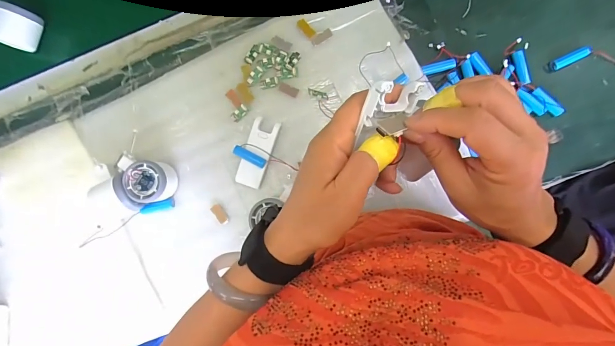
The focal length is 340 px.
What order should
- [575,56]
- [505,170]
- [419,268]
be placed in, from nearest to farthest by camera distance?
[505,170] → [419,268] → [575,56]

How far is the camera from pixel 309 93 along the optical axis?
0.488 meters

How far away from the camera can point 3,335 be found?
0.509 meters

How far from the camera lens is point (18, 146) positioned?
0.525m

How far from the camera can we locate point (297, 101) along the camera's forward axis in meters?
0.493

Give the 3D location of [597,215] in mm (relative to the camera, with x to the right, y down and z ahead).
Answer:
(557, 82, 645)

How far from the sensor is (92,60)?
530 mm

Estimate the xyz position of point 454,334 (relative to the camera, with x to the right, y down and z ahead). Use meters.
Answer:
(0.076, 0.084, 0.175)

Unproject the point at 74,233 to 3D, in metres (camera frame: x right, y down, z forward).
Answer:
(-0.348, 0.091, 0.501)

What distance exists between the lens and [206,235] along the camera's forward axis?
50.4cm

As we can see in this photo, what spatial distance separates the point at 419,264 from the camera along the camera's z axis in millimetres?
233

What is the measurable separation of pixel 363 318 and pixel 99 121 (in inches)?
19.73

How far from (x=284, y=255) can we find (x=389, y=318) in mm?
84

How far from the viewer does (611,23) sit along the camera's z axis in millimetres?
486

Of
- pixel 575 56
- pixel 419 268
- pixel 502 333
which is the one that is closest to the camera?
pixel 502 333

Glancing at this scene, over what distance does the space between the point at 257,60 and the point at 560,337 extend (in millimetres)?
461

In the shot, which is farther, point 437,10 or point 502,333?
point 437,10

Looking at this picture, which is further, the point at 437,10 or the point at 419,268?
the point at 437,10

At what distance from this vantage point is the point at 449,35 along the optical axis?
0.499 m

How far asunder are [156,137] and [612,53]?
67.5cm

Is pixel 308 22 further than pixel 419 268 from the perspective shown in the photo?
Yes

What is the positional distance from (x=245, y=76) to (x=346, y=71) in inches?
5.93

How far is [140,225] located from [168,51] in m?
0.269
